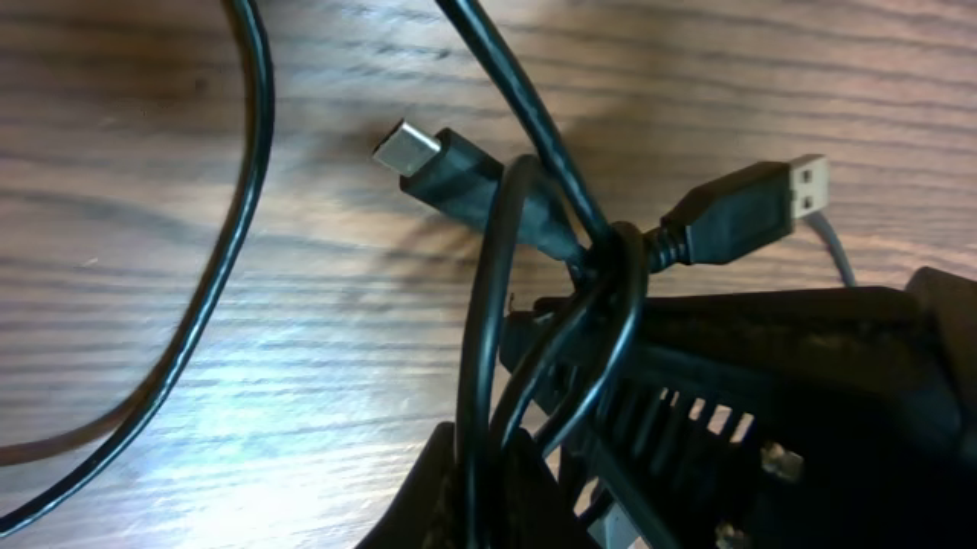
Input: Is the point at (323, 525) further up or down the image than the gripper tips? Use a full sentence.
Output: In the image, the point at (323, 525) appears further down.
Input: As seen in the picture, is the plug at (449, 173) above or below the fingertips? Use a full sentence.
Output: In the picture, the plug at (449, 173) is above the fingertips.
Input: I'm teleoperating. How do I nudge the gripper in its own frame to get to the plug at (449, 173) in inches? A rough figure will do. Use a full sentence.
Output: I can touch the plug at (449, 173) with my fingertips by moving 0 in to the left, 2 in up and 1 in forward.
